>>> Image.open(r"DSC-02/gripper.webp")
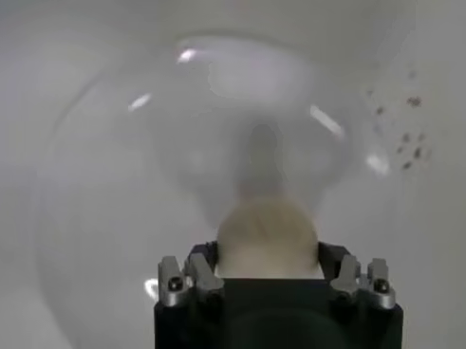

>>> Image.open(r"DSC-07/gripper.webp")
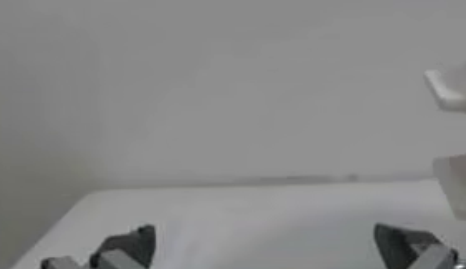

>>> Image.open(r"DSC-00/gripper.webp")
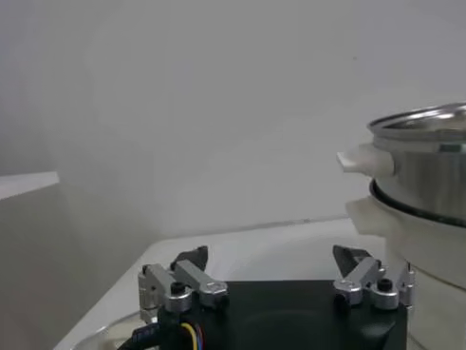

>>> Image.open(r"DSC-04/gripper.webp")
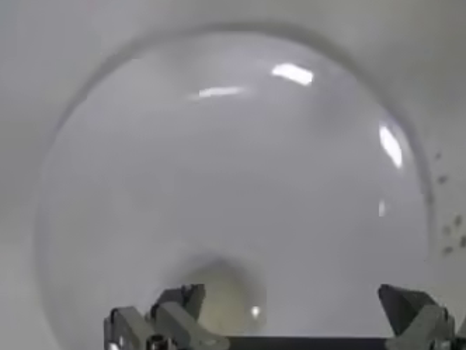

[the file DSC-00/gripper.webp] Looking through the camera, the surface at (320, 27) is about 0.588 meters away.
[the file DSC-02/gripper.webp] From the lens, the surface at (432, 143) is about 0.319 meters away.
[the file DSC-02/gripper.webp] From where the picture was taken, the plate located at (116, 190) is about 0.284 meters away.
